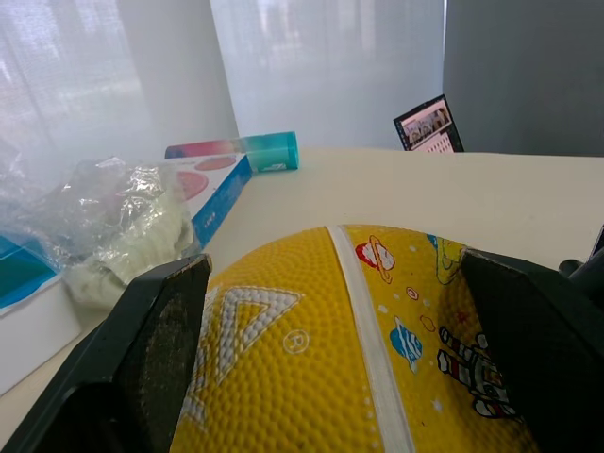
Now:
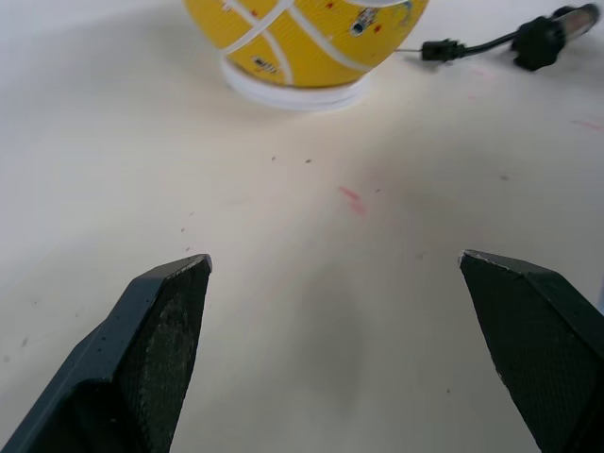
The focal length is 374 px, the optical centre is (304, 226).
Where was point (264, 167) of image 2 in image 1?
out of view
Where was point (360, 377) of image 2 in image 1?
out of view
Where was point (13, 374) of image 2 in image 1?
out of view
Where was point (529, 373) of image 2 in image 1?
on the gripper
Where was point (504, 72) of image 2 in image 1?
out of view
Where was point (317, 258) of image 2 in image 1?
out of view
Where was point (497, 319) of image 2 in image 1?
on the gripper
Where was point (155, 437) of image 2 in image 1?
on the gripper
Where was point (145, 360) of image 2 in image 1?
on the gripper
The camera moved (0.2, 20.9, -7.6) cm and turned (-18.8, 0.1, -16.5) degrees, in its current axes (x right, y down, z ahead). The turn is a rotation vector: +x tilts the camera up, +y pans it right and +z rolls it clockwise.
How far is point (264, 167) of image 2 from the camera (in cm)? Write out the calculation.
Match in image 1: out of view, so can't triangulate
Depth by eye: about 20.0 cm
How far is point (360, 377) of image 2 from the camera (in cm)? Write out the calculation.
Match in image 1: out of view, so can't triangulate
Depth by eye: about 12.5 cm
